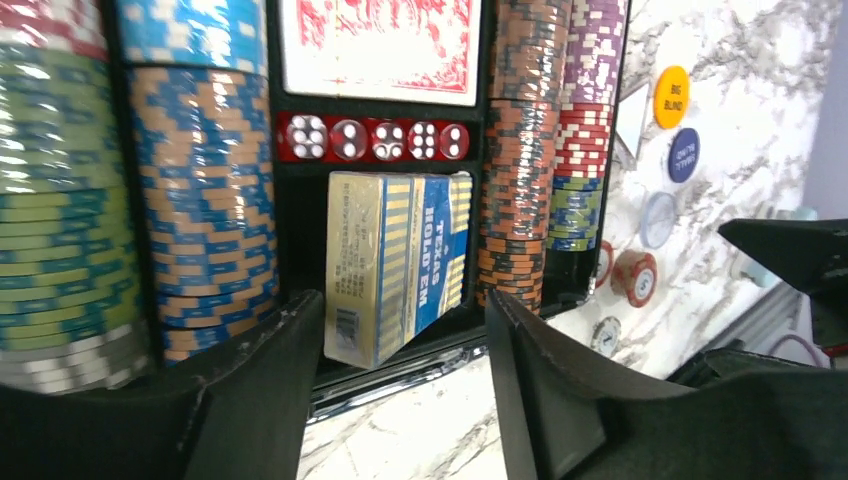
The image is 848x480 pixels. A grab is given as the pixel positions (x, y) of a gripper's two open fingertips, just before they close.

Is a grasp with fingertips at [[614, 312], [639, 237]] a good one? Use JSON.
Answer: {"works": true}

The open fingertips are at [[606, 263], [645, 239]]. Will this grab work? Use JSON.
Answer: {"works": false, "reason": "slips"}

